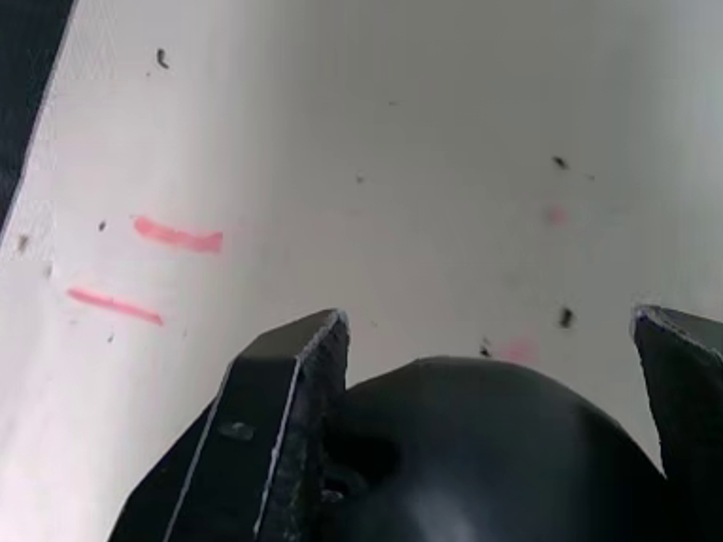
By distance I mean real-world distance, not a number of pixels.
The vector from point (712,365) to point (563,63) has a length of 4.7 in.
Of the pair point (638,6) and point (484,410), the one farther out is point (638,6).
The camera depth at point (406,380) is 3.3 in.
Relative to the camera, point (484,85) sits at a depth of 6.8 in.
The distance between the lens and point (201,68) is 6.7 in.
